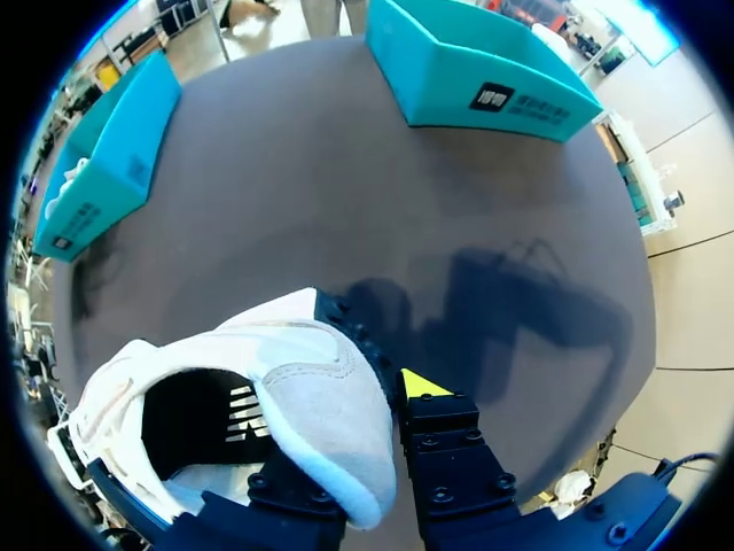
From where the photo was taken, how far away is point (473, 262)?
0.265 meters

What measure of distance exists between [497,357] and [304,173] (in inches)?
12.34

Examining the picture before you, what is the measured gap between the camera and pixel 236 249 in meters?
0.230

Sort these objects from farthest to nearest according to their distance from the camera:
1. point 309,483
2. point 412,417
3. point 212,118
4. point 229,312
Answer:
1. point 212,118
2. point 229,312
3. point 412,417
4. point 309,483

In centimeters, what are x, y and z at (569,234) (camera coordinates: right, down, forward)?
(30.0, -7.6, 29.9)

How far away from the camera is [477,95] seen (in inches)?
8.86

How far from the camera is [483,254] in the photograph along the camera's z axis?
269 millimetres

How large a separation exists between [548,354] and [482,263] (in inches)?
6.51

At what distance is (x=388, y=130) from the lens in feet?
0.903

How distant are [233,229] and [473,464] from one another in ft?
0.953

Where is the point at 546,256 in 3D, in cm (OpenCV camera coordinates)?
(23.1, -3.6, 28.4)

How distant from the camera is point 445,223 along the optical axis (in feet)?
0.875

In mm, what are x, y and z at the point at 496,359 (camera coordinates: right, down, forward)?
(134, 92, 254)

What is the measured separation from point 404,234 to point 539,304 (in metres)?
0.203

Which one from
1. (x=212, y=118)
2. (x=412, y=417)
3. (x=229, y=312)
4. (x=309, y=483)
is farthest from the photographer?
(x=212, y=118)

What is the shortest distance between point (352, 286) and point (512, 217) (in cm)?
22.6

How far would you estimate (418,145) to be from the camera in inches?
10.94

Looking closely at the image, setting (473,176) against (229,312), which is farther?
(473,176)

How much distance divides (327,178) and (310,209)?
0.043 m

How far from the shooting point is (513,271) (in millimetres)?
272

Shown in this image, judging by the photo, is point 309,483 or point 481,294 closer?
point 309,483

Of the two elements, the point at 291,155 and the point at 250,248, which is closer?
the point at 250,248

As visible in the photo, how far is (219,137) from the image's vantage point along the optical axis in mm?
243
